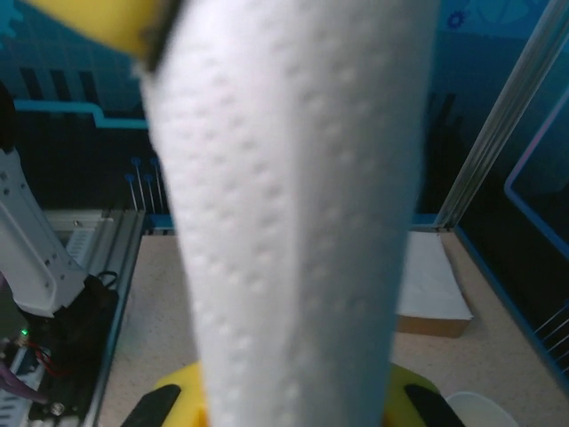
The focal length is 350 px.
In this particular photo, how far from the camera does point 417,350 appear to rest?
58.4 cm

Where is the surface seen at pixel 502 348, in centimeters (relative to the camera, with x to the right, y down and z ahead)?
(38.1, 23.0, 60.5)

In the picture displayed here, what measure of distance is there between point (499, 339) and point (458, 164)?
0.383m

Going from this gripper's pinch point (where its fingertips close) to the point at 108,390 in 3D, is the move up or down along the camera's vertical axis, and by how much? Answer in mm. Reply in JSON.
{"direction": "down", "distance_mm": 207}

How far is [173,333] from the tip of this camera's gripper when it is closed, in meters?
0.520

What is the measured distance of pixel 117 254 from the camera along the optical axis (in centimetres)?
66.1

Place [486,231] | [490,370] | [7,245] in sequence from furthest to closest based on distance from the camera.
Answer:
[486,231] > [490,370] > [7,245]

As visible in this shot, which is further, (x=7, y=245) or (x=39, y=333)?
(x=39, y=333)

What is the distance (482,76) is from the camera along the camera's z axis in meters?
0.655

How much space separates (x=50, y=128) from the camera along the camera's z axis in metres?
0.616

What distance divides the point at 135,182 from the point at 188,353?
37.0cm

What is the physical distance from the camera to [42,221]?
36.6 cm

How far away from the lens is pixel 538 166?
0.649 metres

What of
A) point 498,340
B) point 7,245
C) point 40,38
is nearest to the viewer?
point 7,245

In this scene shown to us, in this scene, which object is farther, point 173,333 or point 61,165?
point 61,165

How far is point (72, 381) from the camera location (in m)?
0.477

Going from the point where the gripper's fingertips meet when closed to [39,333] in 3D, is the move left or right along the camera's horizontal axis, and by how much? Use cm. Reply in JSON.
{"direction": "left", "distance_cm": 30.4}

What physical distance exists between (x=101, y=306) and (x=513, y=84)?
802 millimetres

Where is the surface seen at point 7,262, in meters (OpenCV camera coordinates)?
(-0.291, 0.048, 0.360)

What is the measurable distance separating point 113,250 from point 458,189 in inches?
30.29

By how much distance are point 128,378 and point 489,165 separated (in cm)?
80.2

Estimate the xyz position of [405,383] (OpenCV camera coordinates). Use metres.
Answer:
(0.022, 0.030, 0.063)

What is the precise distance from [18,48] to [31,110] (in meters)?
0.102

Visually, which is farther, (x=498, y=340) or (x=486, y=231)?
(x=486, y=231)

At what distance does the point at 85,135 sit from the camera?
0.632 metres

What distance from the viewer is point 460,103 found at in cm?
68.9

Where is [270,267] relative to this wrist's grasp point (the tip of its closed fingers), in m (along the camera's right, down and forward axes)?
(-0.003, -0.029, -0.052)
